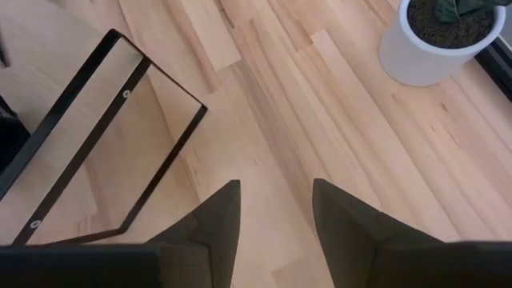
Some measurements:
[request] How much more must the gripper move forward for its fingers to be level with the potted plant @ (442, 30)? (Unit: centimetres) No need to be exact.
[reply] 19 centimetres
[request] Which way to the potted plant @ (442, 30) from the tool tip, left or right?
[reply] Right
